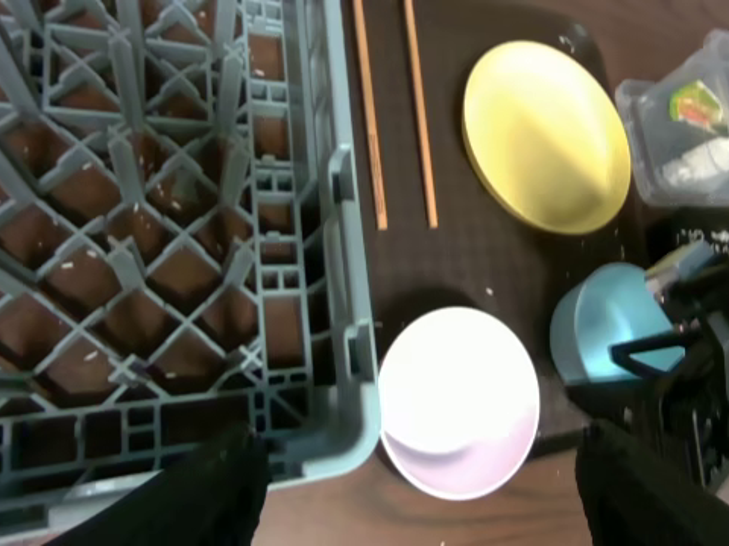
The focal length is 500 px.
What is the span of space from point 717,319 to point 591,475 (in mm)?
216

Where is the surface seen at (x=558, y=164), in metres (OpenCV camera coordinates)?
(0.179, -0.100, 0.440)

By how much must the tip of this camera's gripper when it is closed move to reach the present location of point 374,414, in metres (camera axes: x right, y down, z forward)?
(-0.004, 0.035, 0.145)

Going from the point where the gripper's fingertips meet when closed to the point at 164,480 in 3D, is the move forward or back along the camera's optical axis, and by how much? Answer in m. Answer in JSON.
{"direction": "back", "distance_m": 0.024}

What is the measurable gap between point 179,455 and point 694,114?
51.8 centimetres

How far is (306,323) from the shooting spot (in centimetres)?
32.7

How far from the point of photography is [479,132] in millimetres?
410

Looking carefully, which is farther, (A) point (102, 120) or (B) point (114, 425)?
(A) point (102, 120)

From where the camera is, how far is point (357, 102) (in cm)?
38.6

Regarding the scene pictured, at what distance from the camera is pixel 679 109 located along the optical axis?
45.7cm

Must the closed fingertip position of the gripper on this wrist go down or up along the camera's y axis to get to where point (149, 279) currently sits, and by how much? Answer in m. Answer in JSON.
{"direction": "up", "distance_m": 0.030}

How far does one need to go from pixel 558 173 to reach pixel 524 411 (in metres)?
0.23

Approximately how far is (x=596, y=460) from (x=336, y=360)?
20.0 cm

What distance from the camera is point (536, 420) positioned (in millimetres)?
324

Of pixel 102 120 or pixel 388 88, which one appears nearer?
pixel 102 120

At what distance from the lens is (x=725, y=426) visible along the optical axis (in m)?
0.25

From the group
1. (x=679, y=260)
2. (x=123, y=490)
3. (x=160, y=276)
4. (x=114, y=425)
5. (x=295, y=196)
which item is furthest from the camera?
(x=295, y=196)

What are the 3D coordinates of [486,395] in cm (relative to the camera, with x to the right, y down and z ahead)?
(8.9, 8.8, 34.9)

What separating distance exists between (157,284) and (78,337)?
50mm

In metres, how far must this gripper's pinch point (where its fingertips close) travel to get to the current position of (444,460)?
0.27

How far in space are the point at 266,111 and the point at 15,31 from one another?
0.475 ft

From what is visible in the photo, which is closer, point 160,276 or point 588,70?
point 160,276

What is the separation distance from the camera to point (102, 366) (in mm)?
294

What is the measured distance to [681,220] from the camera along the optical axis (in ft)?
1.58

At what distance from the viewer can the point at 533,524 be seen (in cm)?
36.2

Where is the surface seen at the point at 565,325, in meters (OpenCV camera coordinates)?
(0.156, 0.041, 0.367)

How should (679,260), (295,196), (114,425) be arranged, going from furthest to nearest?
(295,196) → (114,425) → (679,260)
